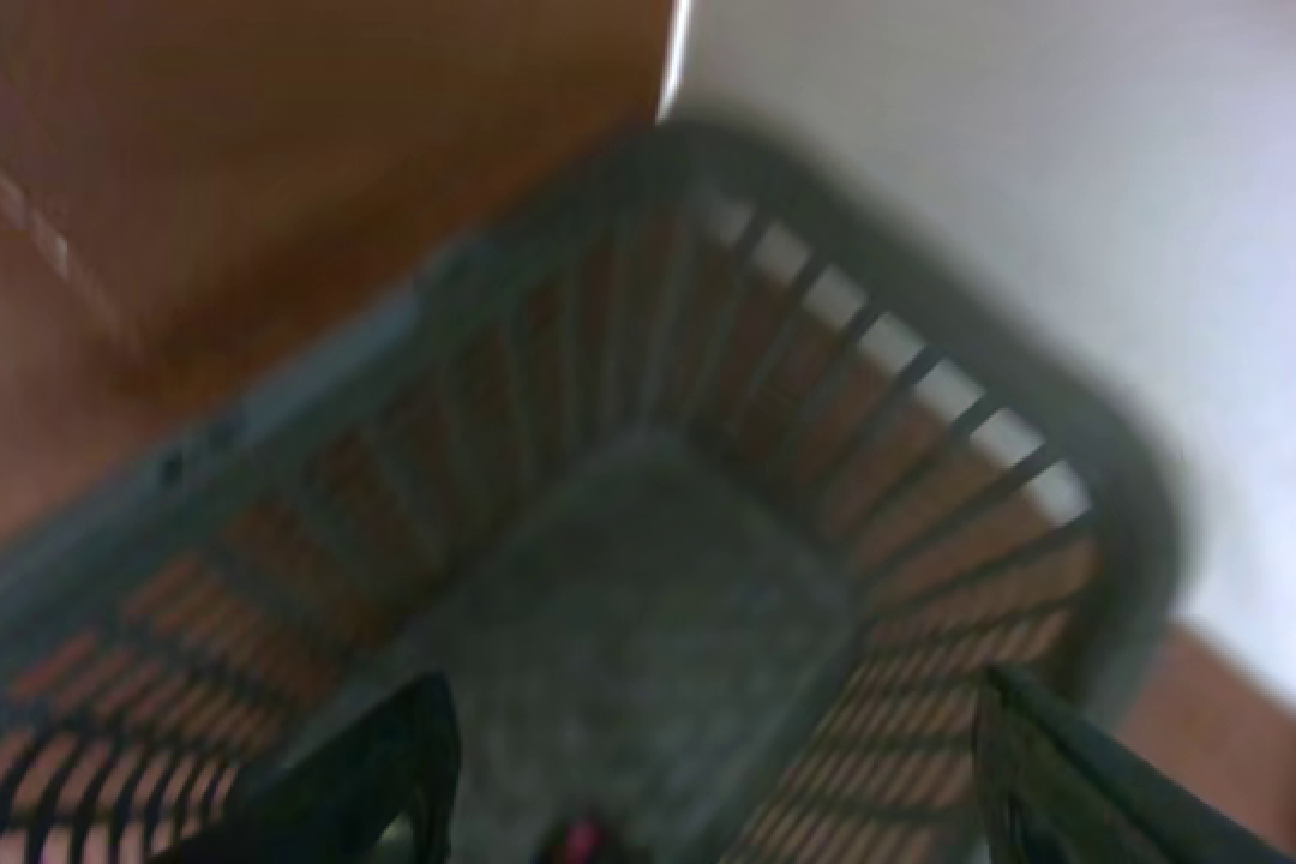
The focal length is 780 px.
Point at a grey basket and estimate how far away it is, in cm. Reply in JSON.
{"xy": [680, 380], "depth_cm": 50.9}
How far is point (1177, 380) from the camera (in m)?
0.515
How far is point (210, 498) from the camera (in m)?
0.265
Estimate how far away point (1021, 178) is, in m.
0.492
